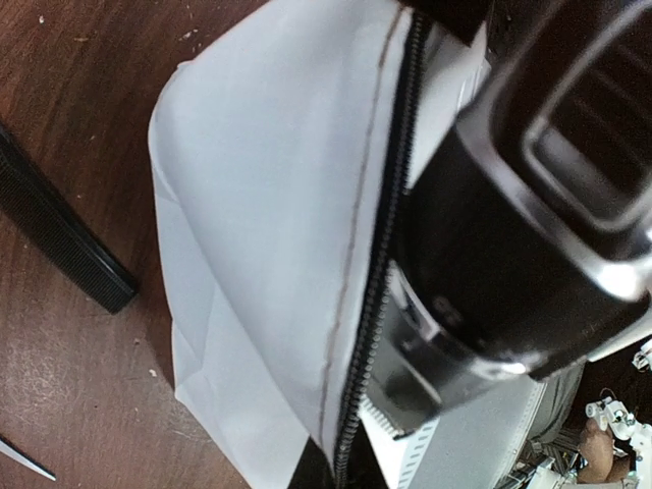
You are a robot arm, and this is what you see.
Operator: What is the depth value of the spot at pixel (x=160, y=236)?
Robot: 0.146 metres
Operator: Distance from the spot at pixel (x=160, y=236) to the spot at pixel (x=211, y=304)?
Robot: 0.040 metres
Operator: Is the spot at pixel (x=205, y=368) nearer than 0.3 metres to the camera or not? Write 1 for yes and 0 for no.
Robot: 1
